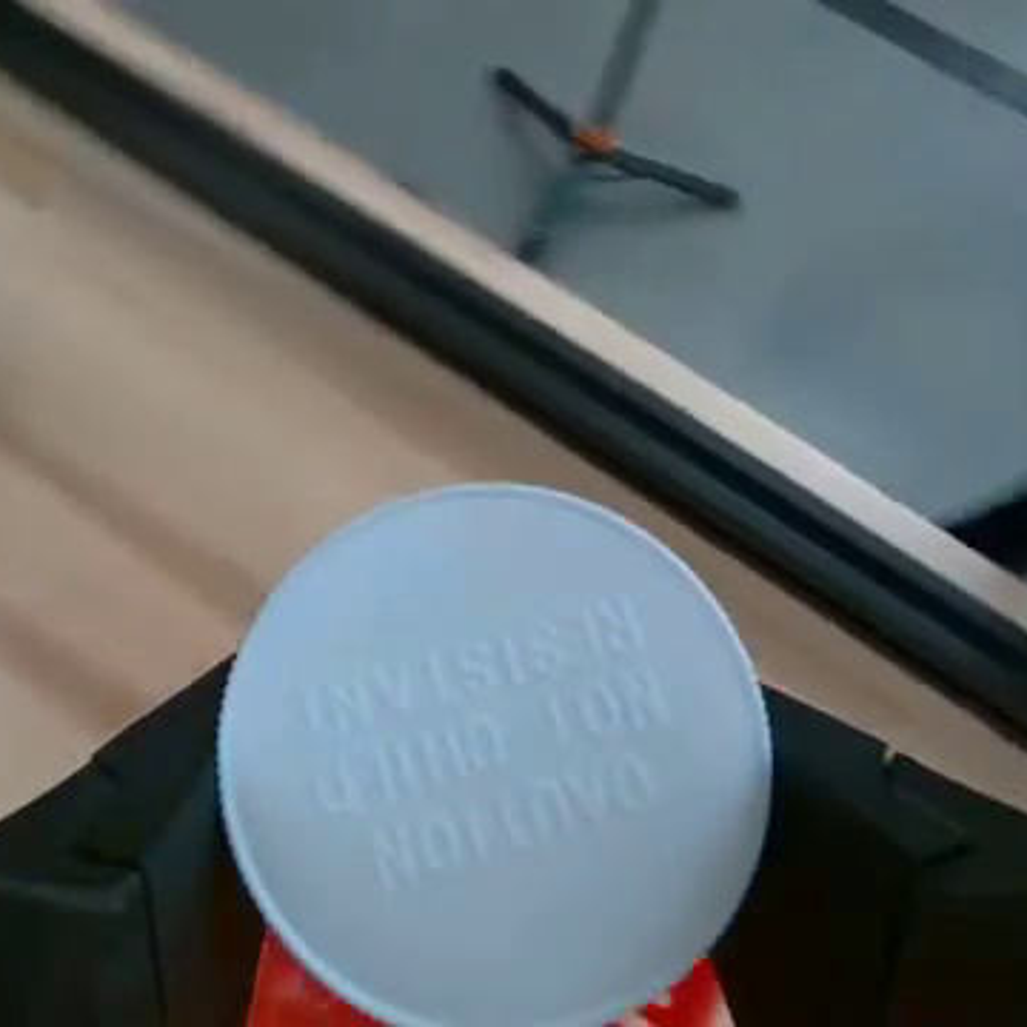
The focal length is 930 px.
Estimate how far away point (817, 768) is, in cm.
7.2
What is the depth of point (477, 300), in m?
0.26
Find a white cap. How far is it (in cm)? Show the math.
Pixel: (494, 748)
Edge pixels: (218, 755), (771, 755)
Span in pixels = 771 - 218 = 553 px
Real span: about 4.5 cm
Depth = focal length * real span / span in pixels = 930 * 4.5 / 553 = 7.6 cm
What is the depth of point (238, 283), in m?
0.28
